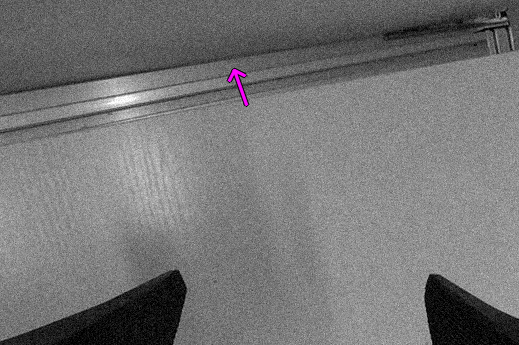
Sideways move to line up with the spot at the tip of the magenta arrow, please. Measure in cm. My estimate is 7.3 cm left.
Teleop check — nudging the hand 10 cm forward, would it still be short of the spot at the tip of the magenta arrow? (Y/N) Y.
